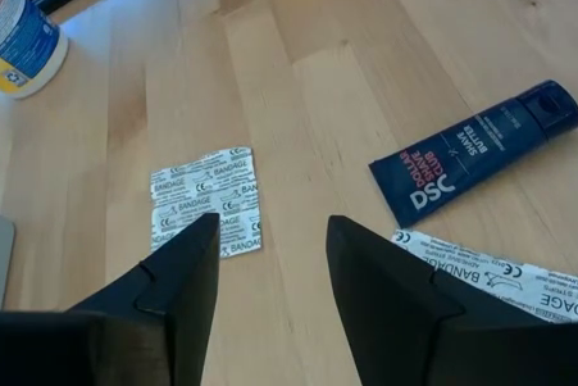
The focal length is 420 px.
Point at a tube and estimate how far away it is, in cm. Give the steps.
Pixel: (474, 164)
Endpoints: (465, 119), (493, 174)
Apparent span = sqrt((493 - 465)**2 + (174 - 119)**2) = 62 px
True span ~ 3.3 cm
Depth = focal length * true span / apparent span = 420 * 3.3 / 62 = 22.4 cm
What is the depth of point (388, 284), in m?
0.071
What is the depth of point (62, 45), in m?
0.505
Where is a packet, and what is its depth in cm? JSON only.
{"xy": [204, 201], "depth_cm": 31.1}
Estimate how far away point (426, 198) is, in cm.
23.1
